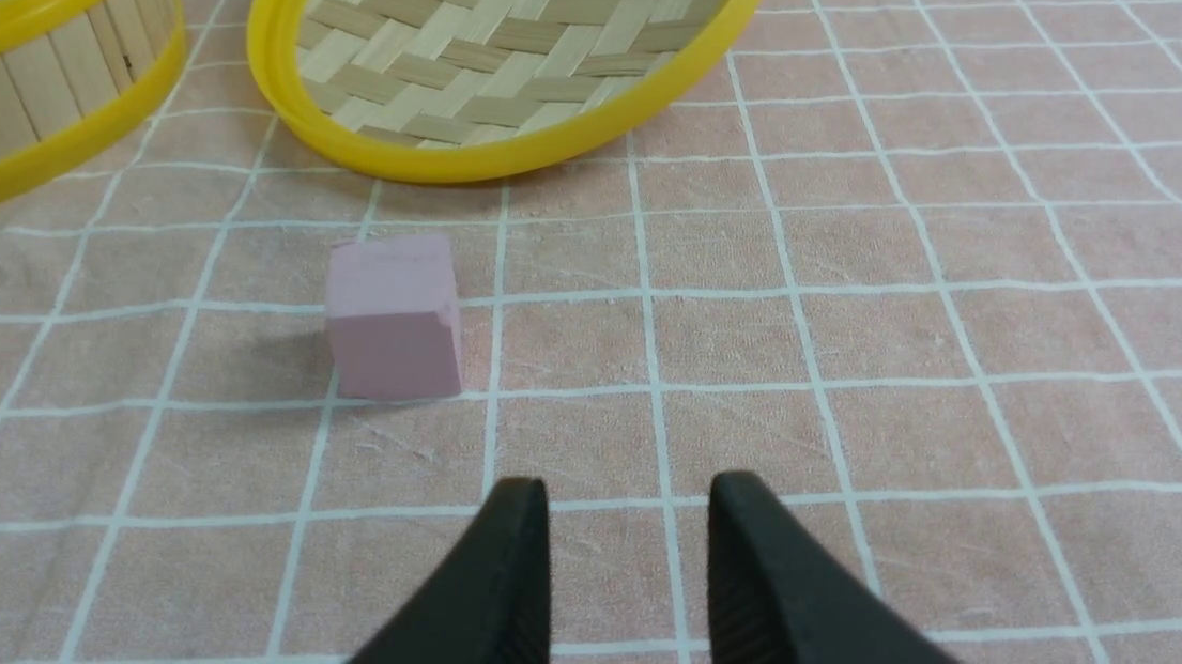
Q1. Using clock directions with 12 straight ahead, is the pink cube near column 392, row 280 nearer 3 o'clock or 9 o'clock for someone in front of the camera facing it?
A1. 3 o'clock

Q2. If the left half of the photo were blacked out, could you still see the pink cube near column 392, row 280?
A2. no

